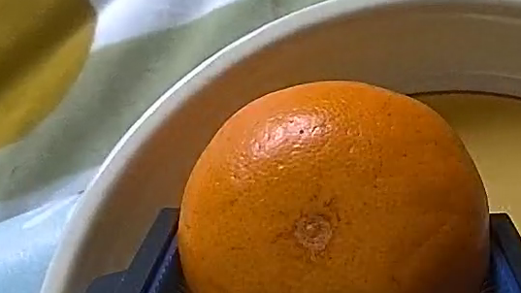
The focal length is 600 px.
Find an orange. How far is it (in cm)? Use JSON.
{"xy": [332, 213], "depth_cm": 8.9}
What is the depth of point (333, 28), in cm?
14.8
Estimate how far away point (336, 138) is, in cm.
9.7
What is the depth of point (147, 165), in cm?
12.9
